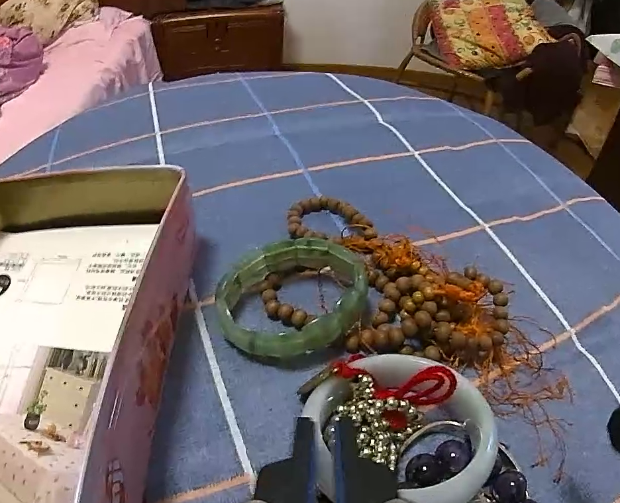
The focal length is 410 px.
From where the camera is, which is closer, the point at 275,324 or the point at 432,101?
the point at 275,324

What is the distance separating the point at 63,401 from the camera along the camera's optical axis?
0.14m

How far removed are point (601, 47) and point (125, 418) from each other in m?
1.38

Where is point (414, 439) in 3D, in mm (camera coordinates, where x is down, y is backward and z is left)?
(66, -131, -38)

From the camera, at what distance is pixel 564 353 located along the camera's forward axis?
0.588ft

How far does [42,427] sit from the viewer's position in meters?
0.13

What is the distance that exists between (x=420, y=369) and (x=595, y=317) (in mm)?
140

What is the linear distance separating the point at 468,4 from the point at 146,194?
155.1 centimetres

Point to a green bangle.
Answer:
(249, 332)

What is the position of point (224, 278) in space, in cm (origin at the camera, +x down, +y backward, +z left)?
(1.2, -18.1, 3.8)

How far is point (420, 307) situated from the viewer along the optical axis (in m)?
0.17

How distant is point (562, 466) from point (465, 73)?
1.31 metres

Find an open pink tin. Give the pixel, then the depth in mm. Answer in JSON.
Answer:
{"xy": [83, 180], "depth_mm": 197}

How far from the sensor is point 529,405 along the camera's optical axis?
15.8 centimetres

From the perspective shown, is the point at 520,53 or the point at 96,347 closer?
the point at 96,347

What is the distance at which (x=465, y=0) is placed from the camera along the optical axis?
1.27 metres

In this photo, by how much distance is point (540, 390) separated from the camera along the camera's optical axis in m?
0.16

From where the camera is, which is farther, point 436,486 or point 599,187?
point 599,187

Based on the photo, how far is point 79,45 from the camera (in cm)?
116.1

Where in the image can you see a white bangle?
[481, 443]
